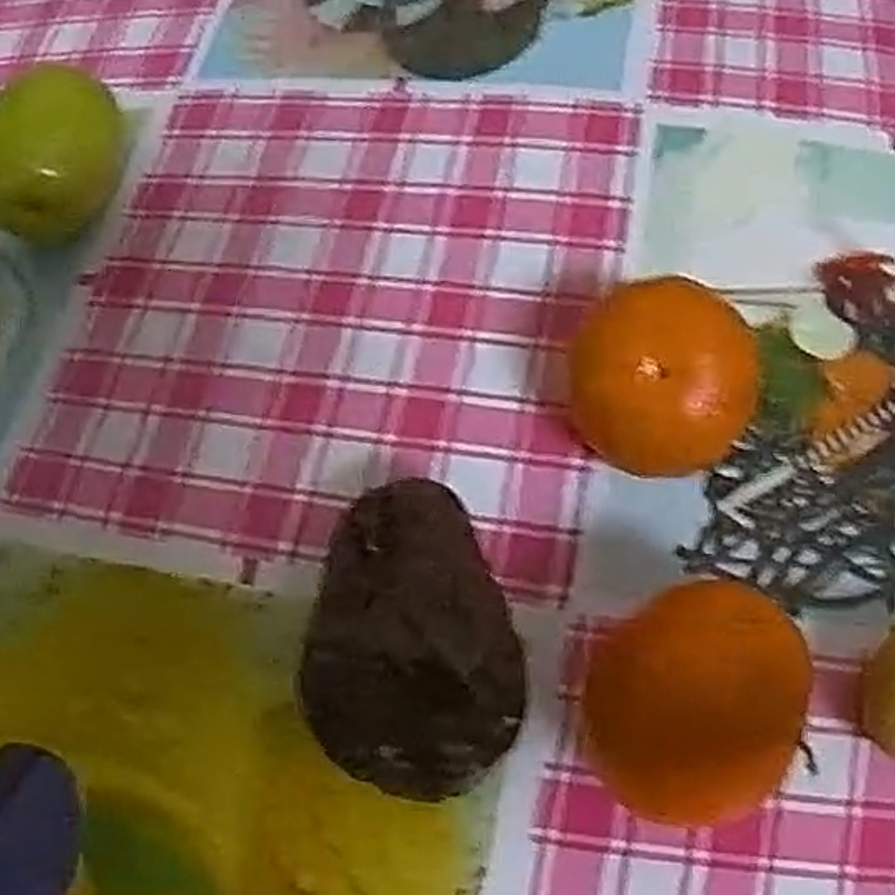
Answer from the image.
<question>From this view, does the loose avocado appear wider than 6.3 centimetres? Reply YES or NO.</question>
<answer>NO</answer>
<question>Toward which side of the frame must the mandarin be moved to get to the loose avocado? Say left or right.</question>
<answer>Left</answer>
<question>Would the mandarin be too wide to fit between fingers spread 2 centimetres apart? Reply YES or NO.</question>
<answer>YES</answer>
